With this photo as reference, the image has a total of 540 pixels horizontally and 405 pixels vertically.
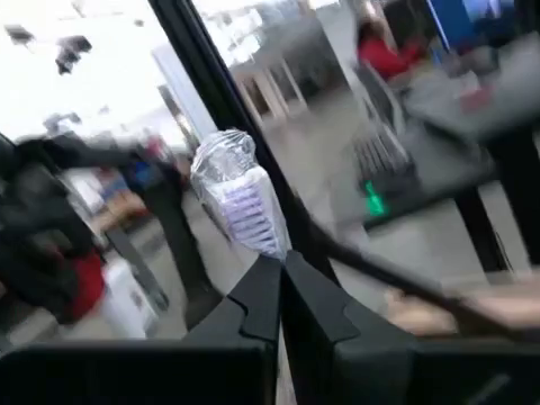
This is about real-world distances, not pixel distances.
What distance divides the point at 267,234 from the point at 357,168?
101.4 cm

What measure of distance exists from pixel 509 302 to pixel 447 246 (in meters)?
1.747

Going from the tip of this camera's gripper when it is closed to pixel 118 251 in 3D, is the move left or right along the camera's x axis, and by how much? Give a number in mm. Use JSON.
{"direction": "left", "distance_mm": 1366}

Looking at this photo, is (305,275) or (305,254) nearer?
(305,275)

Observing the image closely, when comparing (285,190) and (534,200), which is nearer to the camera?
(285,190)

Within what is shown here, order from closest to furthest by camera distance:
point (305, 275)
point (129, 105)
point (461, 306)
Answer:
point (305, 275) → point (461, 306) → point (129, 105)

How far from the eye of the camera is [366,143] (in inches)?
49.16

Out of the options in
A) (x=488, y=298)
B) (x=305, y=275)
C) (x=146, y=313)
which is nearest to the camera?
(x=305, y=275)

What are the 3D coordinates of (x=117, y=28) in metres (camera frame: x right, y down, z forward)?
(-1.505, -1.717, 3.485)

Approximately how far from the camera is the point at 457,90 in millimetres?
1071

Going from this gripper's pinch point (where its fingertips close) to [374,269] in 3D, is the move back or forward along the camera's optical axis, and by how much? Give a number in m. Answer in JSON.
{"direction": "forward", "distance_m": 0.328}

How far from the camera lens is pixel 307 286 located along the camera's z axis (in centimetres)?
8.1

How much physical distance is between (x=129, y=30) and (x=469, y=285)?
389.0 cm

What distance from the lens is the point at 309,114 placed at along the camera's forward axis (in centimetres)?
529.9

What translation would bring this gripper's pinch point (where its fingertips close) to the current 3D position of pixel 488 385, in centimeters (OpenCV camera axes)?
(1.8, -0.1, -7.3)

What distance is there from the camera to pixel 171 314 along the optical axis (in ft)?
9.920

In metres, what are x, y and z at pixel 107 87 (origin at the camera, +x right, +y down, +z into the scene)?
(-1.704, -1.208, 3.697)

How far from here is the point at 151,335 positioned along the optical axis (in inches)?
111.25

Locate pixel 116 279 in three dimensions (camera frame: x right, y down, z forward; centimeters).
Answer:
(-115.3, 57.8, 265.3)

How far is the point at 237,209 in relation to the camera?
4.33 inches

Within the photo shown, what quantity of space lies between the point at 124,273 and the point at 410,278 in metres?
2.682

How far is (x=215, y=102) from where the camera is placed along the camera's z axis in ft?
1.314

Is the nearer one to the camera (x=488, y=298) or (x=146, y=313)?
(x=488, y=298)

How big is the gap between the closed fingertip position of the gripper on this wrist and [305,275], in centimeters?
2.3

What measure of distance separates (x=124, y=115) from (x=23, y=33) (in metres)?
1.357

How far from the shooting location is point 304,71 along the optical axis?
16.961 feet

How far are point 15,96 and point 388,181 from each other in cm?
372.9
